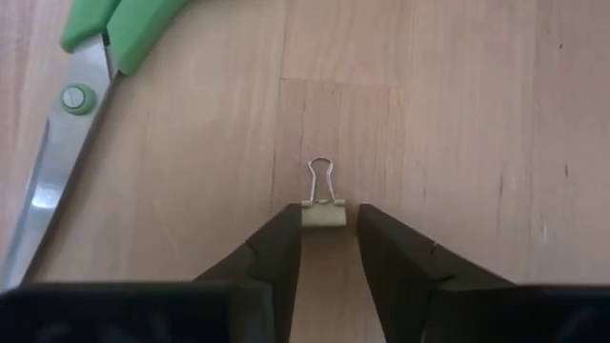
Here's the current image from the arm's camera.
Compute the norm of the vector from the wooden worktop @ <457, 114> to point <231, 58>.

approx. 7.5 cm

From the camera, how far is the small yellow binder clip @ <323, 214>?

approx. 9.7 cm

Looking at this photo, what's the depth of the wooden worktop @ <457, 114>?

approx. 9.9 cm

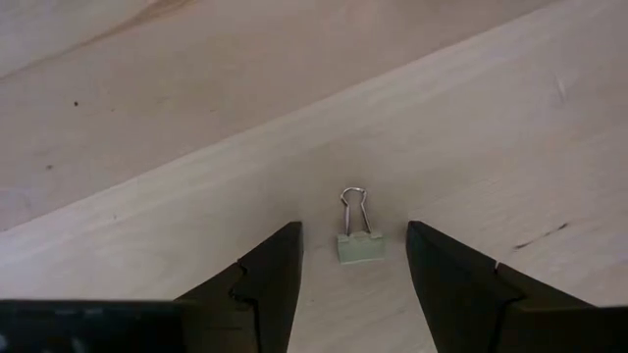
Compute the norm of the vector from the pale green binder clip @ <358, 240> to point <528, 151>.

approx. 6.8 cm

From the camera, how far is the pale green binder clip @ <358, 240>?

approx. 11.3 cm

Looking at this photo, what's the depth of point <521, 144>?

approx. 11.2 cm

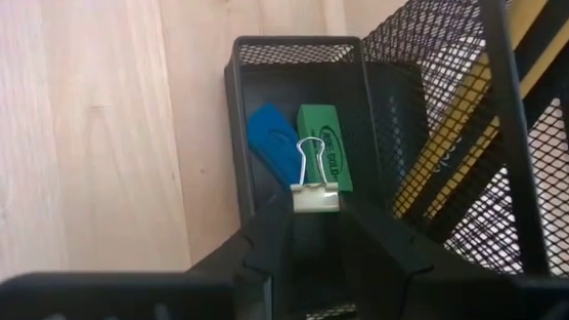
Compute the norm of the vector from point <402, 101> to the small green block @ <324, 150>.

approx. 3.9 cm

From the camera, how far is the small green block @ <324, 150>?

approx. 14.9 cm

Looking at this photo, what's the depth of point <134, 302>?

approx. 3.3 cm

